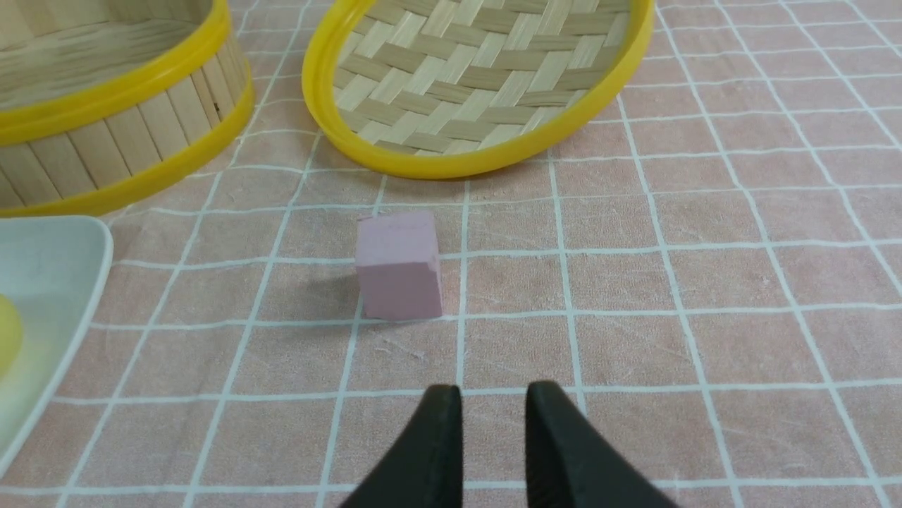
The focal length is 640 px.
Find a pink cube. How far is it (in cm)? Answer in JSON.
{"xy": [399, 274], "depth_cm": 27.1}
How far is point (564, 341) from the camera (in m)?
0.28
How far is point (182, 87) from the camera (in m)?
0.37
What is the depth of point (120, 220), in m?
0.36
